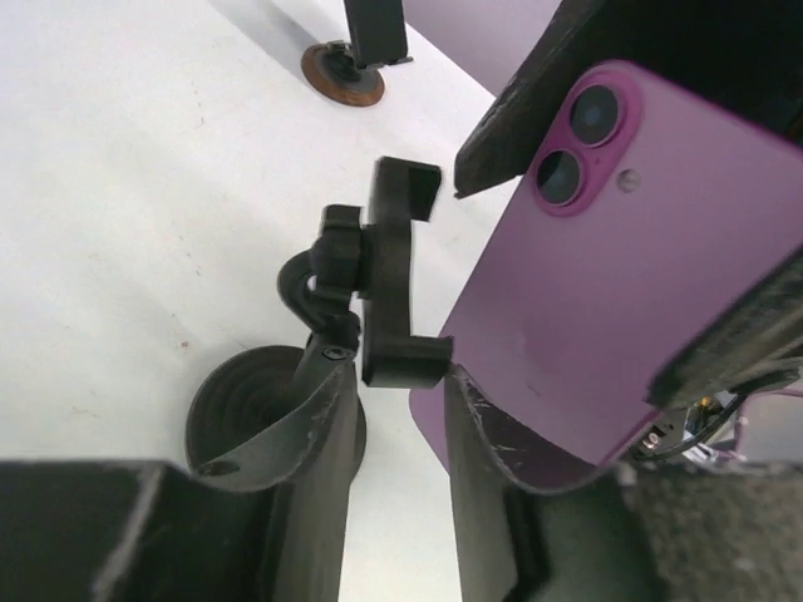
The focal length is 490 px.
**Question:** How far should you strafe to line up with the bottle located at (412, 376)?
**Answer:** I can't spot any bottle.

